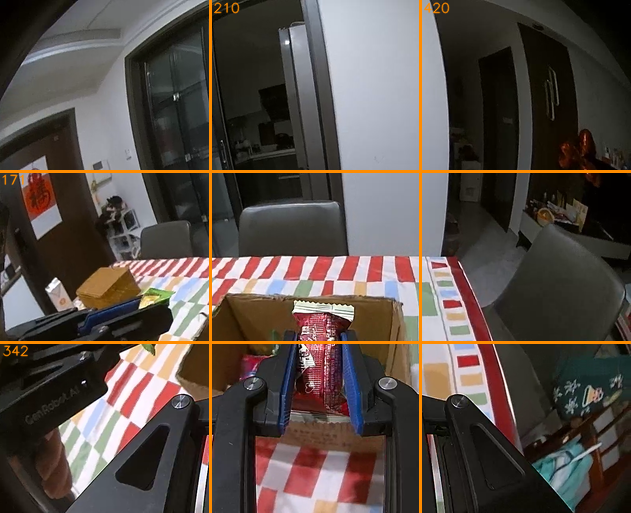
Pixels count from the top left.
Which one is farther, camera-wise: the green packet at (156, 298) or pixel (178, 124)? pixel (178, 124)
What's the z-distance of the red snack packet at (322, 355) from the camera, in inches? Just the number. 4.2
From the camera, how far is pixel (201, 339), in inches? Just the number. 10.3
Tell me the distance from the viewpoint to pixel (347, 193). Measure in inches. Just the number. 51.5
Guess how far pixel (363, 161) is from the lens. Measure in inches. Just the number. 46.6
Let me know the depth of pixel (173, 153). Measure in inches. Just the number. 57.4
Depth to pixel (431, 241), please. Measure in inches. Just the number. 53.2
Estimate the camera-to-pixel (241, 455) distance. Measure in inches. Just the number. 1.8
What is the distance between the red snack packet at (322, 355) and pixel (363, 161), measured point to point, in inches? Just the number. 49.8
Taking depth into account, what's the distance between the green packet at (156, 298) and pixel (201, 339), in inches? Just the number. 5.8
